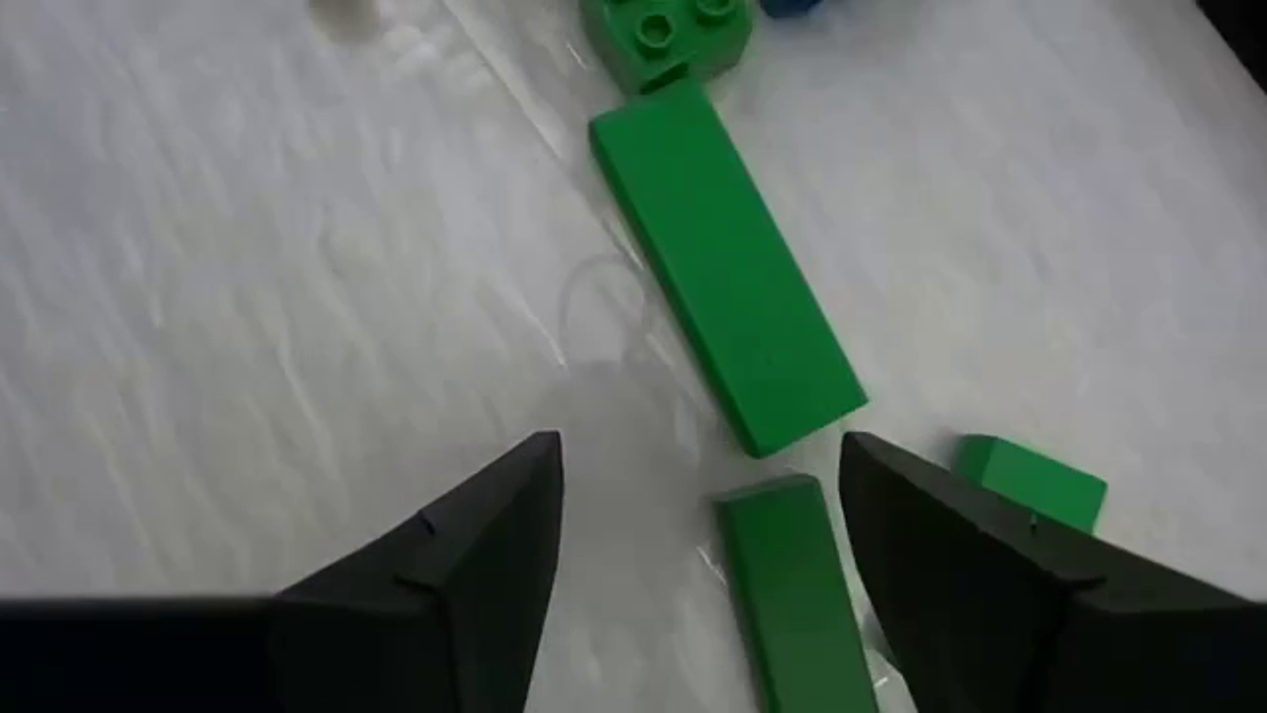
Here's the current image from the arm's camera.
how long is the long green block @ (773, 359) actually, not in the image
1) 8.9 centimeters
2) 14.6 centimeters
1)
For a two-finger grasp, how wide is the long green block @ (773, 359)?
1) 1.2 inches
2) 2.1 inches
1)
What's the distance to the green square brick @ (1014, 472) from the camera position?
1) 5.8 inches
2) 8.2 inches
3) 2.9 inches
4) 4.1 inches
1)
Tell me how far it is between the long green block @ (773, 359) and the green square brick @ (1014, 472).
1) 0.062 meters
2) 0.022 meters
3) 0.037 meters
1)
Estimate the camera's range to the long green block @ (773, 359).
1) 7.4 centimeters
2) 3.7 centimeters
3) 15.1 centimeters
3)
